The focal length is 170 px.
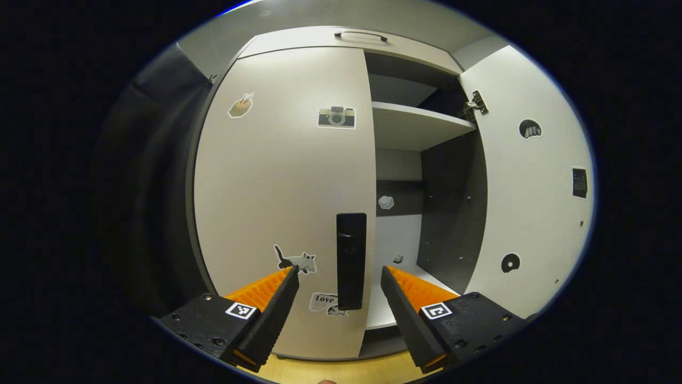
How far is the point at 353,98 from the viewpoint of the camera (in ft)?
0.634

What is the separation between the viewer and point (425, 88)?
335mm

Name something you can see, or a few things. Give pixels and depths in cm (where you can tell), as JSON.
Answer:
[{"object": "shelf", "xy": [415, 125], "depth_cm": 30.0}, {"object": "handle", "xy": [361, 35]}]

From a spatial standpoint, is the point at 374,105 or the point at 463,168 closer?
the point at 374,105

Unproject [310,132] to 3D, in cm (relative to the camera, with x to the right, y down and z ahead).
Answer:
(-3.7, -8.4, 19.1)

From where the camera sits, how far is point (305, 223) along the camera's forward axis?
19.2cm

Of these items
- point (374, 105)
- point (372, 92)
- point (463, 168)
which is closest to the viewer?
point (374, 105)

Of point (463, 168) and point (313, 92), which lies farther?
point (463, 168)

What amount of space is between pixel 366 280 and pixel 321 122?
0.708 feet

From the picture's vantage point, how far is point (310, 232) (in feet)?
0.630

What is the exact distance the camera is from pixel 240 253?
18.5 centimetres

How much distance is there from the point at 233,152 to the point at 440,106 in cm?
47.5

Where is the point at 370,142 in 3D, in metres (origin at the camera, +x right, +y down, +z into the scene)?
(0.035, -0.070, 0.195)

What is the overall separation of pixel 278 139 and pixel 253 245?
0.504ft

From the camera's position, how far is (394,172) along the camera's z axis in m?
0.491

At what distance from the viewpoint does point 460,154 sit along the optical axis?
30.6 cm

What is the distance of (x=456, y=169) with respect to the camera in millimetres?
329

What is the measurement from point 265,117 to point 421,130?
12.22 inches
